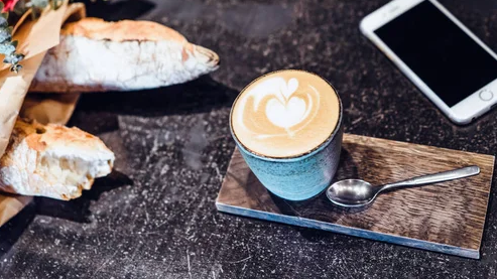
which is deeper the blue ceramic cup or the white smartphone
Answer in a sentence.
The white smartphone is more distant.
How far is the spot at pixel (313, 159) to the baguette at (121, 57)? Tell me briefly.
Somewhere around 21.2 centimeters.
Depth of the metal teaspoon from the viewer? Tell me briefly.
Roughly 70.2 centimeters from the viewpoint.
How far is the spot at pixel (383, 184) from me, looking through this camera? Tell me briefly.
70.4 centimeters or so.
I want the one farther from the camera, the spot at pixel (313, 159) or the spot at pixel (359, 4). Answer in a sentence.
It would be the spot at pixel (359, 4).
Distance from the blue ceramic cup at (297, 166) to the white smartphone at (441, 56)? Tell me briefly.
roughly 19.2 centimeters
From where this photo was taken, how far away is the baguette at (121, 57)? Tell me briefly.
Estimated at 78.0 centimeters.
